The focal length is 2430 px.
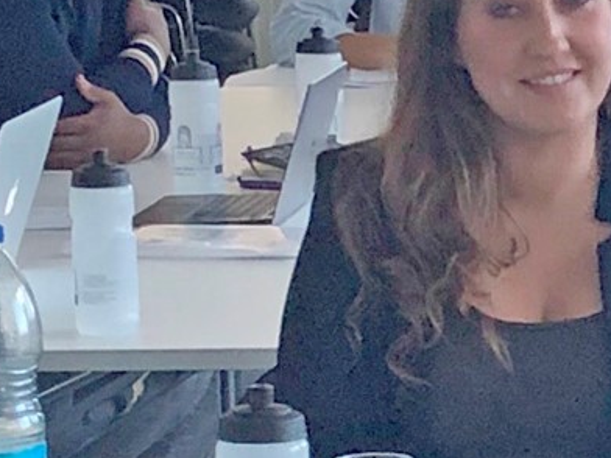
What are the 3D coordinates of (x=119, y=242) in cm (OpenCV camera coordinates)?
(-21, 2, 277)

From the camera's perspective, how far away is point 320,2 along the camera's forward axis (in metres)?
5.61

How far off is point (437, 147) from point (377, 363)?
0.23 metres

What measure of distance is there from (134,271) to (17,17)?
1478 mm

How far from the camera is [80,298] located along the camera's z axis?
9.11 ft

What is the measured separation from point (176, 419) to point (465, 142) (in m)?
1.36

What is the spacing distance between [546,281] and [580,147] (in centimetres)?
13

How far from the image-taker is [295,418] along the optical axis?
167 centimetres

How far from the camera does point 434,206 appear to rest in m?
2.29

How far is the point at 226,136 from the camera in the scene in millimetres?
4249

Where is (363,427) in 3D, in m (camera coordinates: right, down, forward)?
(0.05, 0.18, 2.24)

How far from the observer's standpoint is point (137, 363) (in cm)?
268

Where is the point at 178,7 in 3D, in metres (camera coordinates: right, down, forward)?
(-0.37, -0.65, 7.21)

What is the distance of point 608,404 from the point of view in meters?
2.27

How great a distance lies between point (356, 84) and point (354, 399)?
97.4 inches

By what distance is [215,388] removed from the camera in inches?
156

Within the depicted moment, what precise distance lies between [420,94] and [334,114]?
113 cm

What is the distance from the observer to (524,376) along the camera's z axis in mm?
2266
